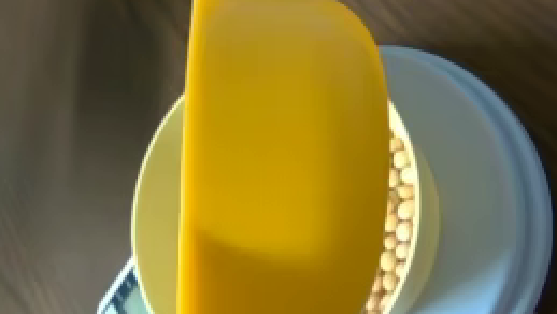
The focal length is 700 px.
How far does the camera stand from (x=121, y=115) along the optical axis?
0.41 metres

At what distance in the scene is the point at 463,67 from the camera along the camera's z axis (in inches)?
11.99

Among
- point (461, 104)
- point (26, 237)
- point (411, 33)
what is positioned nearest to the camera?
point (461, 104)

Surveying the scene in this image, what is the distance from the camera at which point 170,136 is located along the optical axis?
27.5 centimetres

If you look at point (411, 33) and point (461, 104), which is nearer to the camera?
point (461, 104)

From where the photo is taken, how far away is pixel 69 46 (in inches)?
17.85

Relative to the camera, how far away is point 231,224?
9.3cm

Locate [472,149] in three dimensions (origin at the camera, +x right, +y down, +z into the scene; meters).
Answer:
(0.065, -0.002, 0.255)

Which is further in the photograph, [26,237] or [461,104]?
[26,237]

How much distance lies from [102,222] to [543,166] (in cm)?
24.1

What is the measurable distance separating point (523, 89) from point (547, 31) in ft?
0.08

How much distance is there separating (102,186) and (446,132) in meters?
0.23

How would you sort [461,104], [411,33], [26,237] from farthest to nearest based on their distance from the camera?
[26,237] > [411,33] > [461,104]

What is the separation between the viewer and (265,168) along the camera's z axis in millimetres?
97

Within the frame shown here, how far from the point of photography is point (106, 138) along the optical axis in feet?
1.37

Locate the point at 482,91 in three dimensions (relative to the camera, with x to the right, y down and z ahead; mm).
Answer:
(73, -23, 272)

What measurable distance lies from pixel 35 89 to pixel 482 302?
336mm

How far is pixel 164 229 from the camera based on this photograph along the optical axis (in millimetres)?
278

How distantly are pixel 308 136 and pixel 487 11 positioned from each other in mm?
225

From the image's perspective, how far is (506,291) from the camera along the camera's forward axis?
245 millimetres

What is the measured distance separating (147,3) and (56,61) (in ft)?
0.28

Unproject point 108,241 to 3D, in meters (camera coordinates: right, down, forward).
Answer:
(-0.100, 0.050, 0.399)
